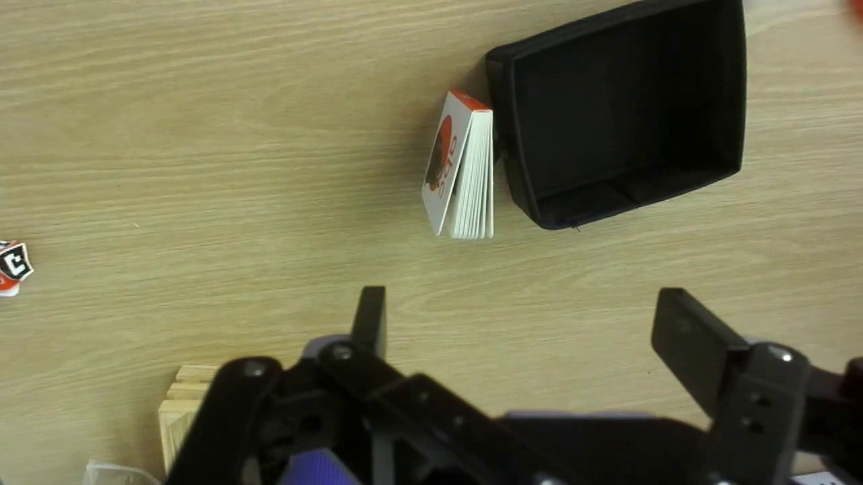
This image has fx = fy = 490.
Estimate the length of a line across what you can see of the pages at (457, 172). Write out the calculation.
Physical size ≈ 11.0 cm
Opposite edges: (457, 90), (457, 238)
Size in pixels = 238 − 90 = 148 px
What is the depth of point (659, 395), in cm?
56.0
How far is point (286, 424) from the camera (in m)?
0.111
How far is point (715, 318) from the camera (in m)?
0.134
